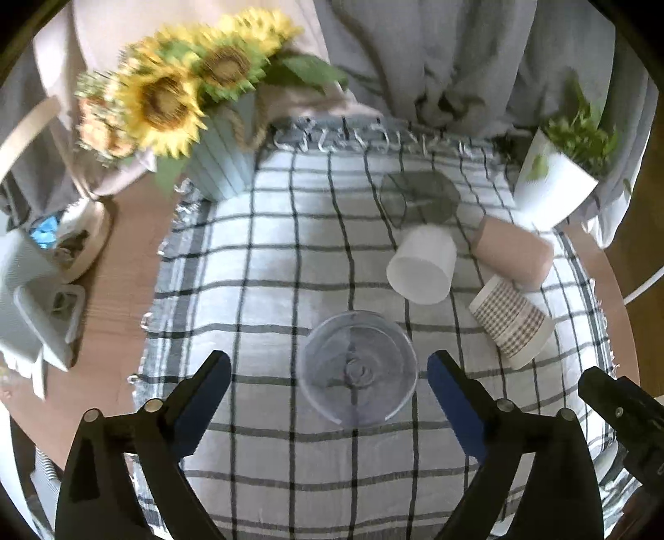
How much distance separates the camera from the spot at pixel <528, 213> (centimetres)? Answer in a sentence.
From the viewpoint of this photo, the spot at pixel <528, 213> is 34.3 centimetres away.
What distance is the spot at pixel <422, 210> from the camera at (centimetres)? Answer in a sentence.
Seen from the camera, the spot at pixel <422, 210> lies at a depth of 29.6 centimetres.
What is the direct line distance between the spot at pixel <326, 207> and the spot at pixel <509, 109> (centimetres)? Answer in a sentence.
Taking depth into account, the spot at pixel <326, 207> and the spot at pixel <509, 109> are 46.1 centimetres apart.
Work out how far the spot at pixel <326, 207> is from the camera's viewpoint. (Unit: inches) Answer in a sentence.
The distance from the camera to the spot at pixel <326, 207> is 13.3 inches.
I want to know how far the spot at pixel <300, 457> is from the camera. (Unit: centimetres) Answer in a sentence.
The depth of the spot at pixel <300, 457> is 19.6 centimetres.
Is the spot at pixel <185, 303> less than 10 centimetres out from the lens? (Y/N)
N
